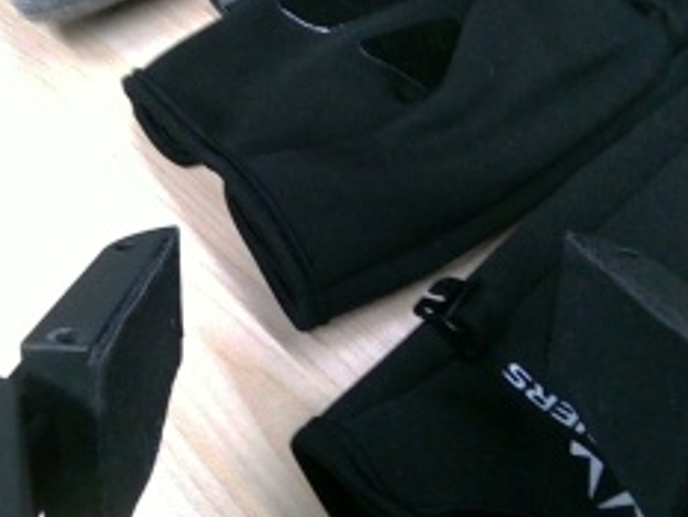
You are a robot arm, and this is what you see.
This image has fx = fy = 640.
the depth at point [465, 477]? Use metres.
Approx. 0.109 metres.
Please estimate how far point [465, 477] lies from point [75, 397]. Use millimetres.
Approx. 68 millimetres.
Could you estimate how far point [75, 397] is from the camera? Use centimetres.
Approx. 6.6 centimetres.
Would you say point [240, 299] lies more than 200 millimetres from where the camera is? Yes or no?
No.
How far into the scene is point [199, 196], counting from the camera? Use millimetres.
Approx. 152 millimetres.
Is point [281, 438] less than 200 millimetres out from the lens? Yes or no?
Yes.
